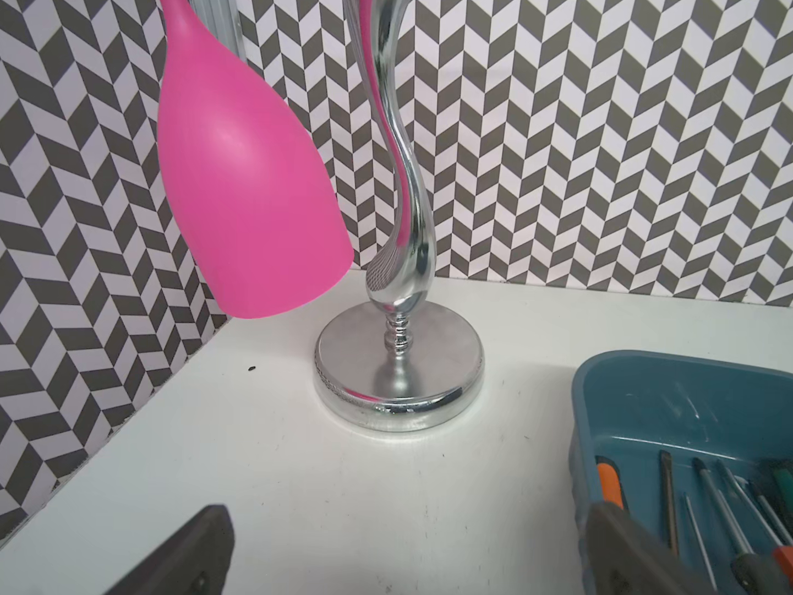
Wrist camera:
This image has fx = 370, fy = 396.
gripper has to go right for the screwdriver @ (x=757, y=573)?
yes
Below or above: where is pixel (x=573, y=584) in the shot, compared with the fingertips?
Pixel (x=573, y=584) appears below the fingertips in the shot.
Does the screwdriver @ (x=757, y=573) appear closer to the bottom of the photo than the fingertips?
Yes.
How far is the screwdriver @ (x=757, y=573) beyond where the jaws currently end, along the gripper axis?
The screwdriver @ (x=757, y=573) is 1.6 in ahead.
